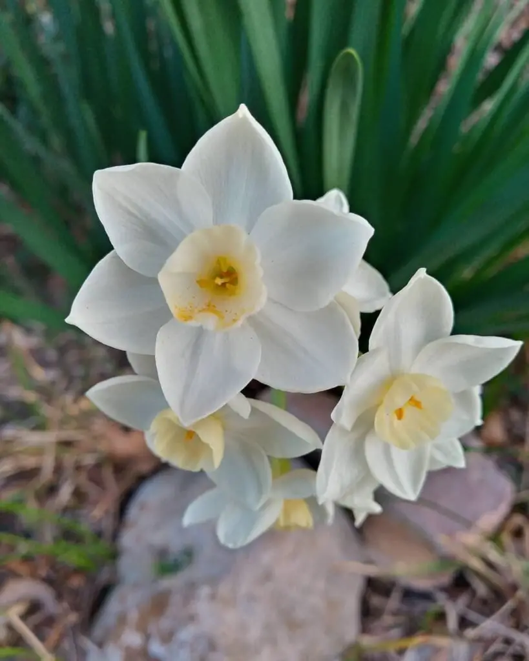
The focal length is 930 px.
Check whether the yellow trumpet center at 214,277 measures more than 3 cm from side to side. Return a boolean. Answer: false
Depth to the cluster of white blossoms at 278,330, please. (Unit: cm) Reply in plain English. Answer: Relative to the camera, the cluster of white blossoms at 278,330 sits at a depth of 13 cm.
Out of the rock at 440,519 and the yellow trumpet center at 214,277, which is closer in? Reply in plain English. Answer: Comparing the rock at 440,519 and the yellow trumpet center at 214,277, the smaller distance from the camera belongs to the yellow trumpet center.
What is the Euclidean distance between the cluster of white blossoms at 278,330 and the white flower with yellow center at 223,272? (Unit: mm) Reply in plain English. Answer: The vector from the cluster of white blossoms at 278,330 to the white flower with yellow center at 223,272 has a length of 12 mm.
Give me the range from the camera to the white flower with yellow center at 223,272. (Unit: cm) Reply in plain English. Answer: The distance from the camera to the white flower with yellow center at 223,272 is 13 cm.
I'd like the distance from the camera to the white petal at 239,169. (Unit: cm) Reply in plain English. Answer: In this image, the depth of the white petal at 239,169 is roughly 13 cm.
